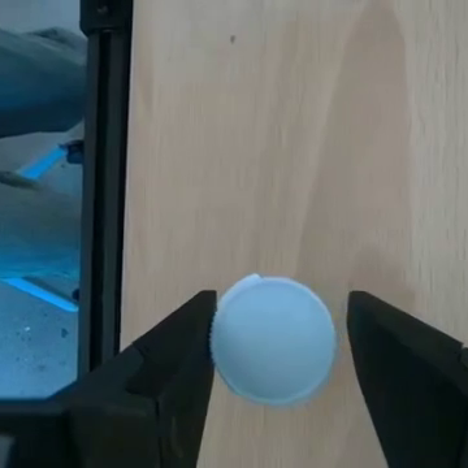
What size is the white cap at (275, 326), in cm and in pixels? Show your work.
Real size ~ 2.6 cm
Edges: (263, 403), (283, 279)
Size in pixels = sqrt((283 - 263)**2 + (403 - 279)**2) = 126 px
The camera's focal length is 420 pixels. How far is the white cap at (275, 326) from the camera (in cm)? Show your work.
Depth = focal length * real size / size in pixels = 420 * 2.6 / 126 = 8.7 cm
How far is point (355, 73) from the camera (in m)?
0.147
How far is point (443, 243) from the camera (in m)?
0.138
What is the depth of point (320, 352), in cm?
8.6
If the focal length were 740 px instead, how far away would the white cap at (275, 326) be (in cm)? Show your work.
Depth = focal length * real size / size in pixels = 740 * 2.6 / 126 = 15.3 cm
